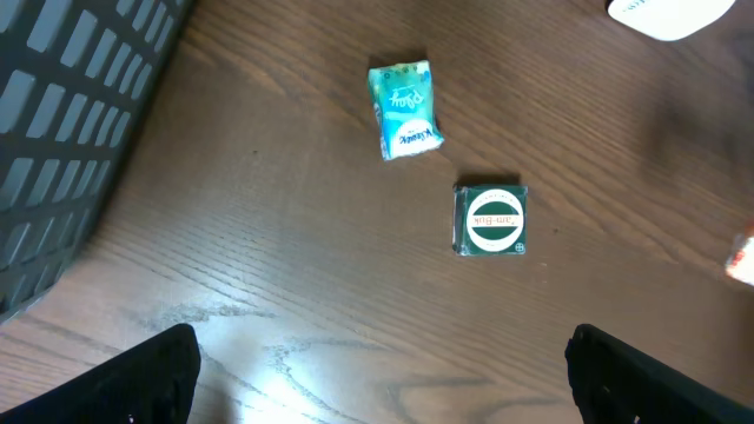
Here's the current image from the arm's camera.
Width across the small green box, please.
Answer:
Something like 6.7cm.
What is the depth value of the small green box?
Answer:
Around 34.2cm.
